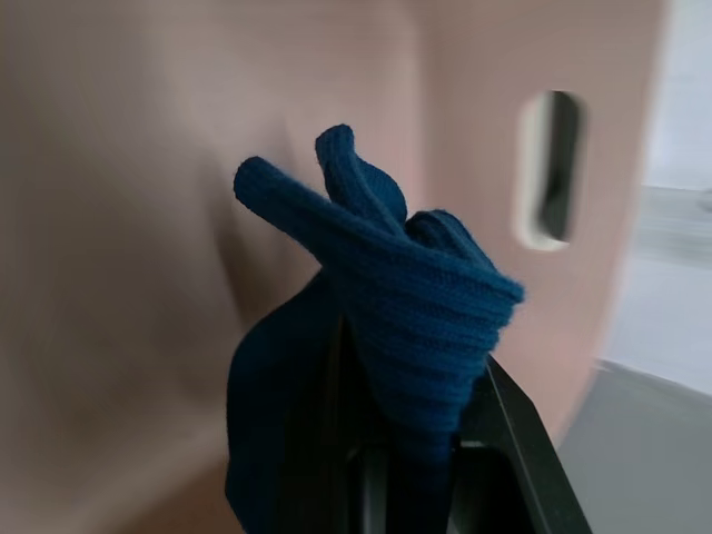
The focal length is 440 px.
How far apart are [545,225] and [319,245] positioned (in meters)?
0.160

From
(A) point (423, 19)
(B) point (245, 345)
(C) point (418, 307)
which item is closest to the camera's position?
(C) point (418, 307)

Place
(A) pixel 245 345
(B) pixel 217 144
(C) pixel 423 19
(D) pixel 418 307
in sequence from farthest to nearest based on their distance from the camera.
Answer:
1. (C) pixel 423 19
2. (B) pixel 217 144
3. (A) pixel 245 345
4. (D) pixel 418 307

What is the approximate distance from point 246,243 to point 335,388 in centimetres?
9.4

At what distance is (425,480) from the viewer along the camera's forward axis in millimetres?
59

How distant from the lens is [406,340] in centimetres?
5.7

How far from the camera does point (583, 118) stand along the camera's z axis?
164 mm

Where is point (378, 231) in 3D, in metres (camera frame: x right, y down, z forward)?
(0.003, -0.005, 0.057)

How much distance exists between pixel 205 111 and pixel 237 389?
0.262ft

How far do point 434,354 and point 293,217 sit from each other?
2.8cm

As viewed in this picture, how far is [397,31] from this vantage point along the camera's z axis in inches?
6.77

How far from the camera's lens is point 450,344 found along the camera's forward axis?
57 millimetres

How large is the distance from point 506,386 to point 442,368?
0.59 inches

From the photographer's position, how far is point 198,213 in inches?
5.23

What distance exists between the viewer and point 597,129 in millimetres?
163

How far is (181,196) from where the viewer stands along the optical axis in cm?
12.8

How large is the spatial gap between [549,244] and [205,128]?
0.151 meters

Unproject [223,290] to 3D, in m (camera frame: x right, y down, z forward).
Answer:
(-0.044, 0.008, 0.145)

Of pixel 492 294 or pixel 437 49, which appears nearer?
pixel 492 294

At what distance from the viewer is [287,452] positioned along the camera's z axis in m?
0.057

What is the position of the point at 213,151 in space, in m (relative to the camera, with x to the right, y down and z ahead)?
(-0.043, -0.035, 0.131)

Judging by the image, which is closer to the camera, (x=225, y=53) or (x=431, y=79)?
(x=225, y=53)
